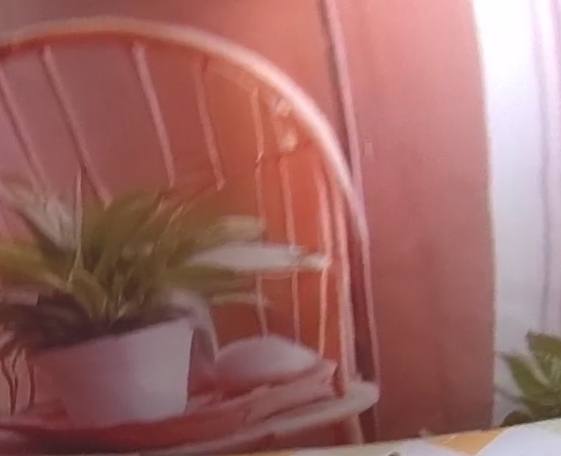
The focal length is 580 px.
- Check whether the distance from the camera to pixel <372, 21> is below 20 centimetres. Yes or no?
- no
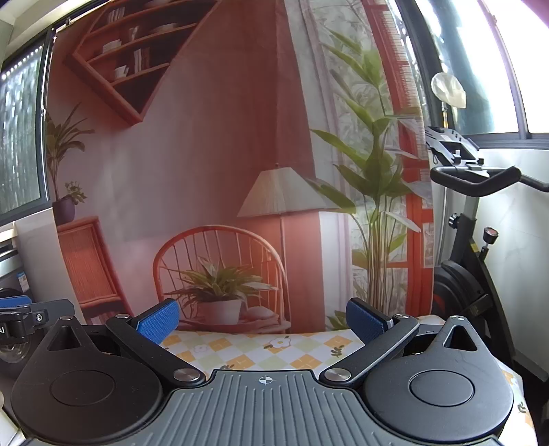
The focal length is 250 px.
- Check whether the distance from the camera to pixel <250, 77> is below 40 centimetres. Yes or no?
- no
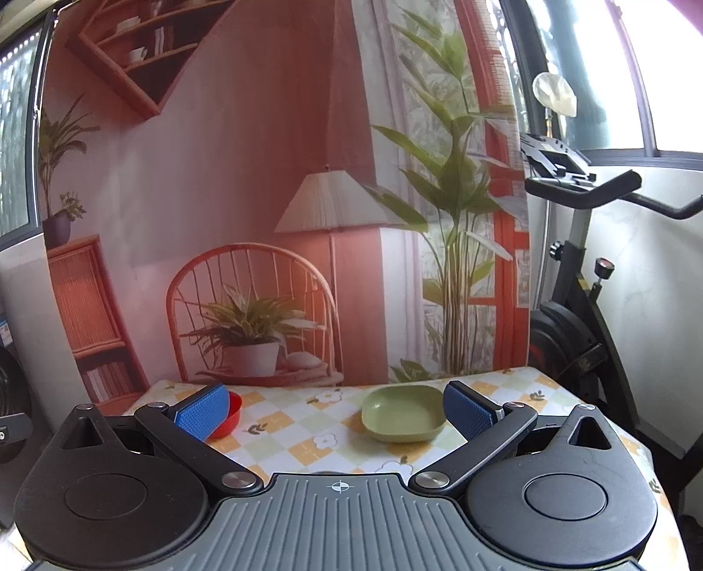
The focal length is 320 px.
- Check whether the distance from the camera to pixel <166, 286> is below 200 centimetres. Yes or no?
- yes
